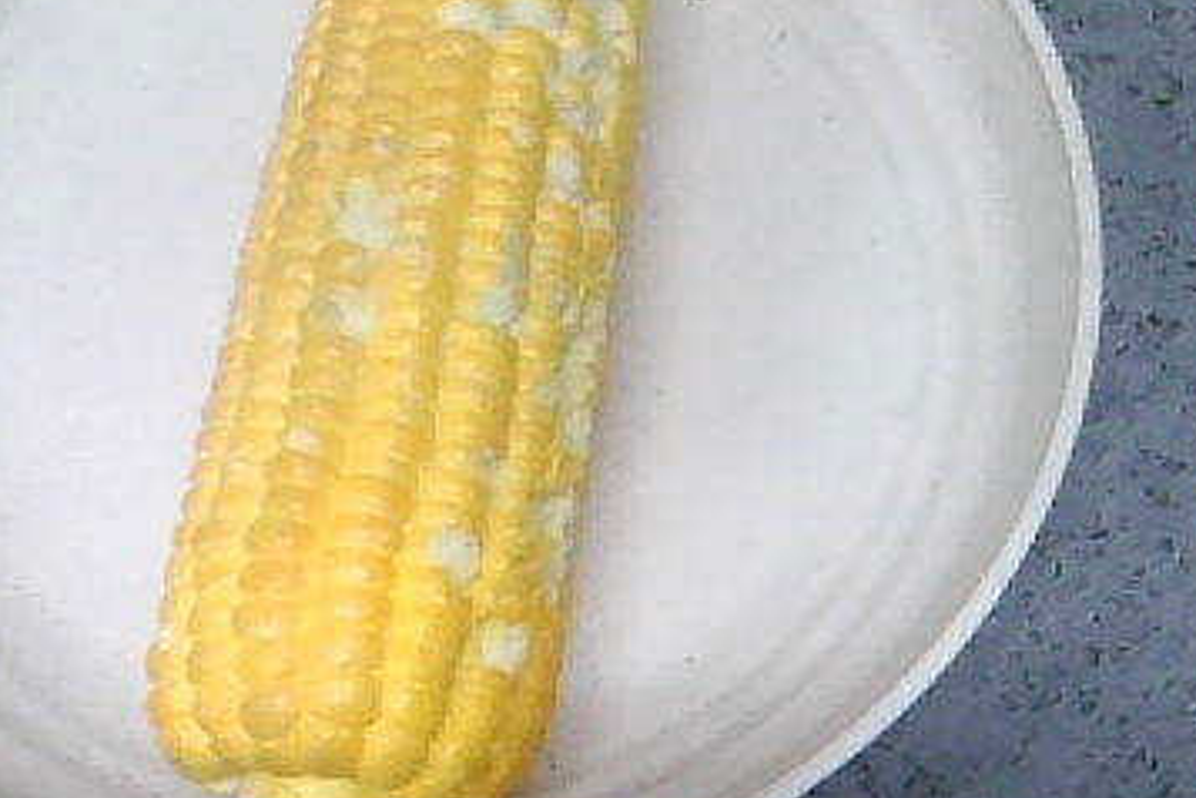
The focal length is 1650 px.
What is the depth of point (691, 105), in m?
0.26
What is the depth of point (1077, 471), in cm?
24.0
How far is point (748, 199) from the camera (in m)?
0.25
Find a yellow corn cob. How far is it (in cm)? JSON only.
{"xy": [363, 621], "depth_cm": 18.0}
